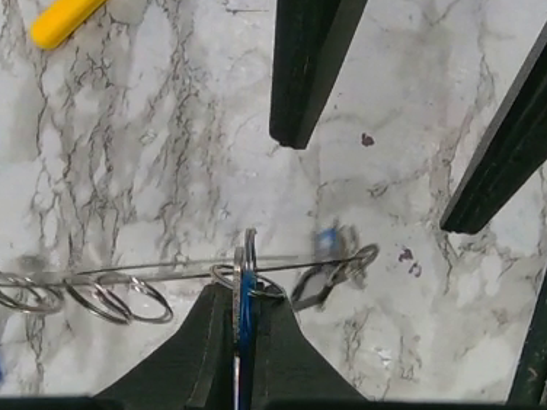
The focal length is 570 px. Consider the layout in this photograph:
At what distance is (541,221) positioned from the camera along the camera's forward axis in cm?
37.7

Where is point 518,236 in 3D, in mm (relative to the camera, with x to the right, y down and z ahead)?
(162, 21, 375)

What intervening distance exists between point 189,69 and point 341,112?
10.2 centimetres

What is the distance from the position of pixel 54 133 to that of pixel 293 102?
0.936 feet

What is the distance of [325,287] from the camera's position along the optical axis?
1.206 ft

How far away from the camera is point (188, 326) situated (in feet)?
0.36

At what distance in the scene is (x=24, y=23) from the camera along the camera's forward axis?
0.37 m

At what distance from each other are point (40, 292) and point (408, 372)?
0.795 feet

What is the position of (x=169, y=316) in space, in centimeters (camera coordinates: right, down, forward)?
(-6.7, 7.1, 36.2)

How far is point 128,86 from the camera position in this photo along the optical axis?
37.0 cm

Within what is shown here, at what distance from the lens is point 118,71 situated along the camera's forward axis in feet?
1.22

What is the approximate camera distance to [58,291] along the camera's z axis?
36.0 centimetres

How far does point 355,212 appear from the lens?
37.1 cm

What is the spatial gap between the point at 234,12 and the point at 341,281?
0.19 meters

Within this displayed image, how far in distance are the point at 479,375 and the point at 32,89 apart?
0.34 metres

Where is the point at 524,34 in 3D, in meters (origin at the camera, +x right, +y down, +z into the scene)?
(0.168, -0.114, 0.384)

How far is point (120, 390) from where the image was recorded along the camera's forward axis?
80mm

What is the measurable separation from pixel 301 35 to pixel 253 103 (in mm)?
265
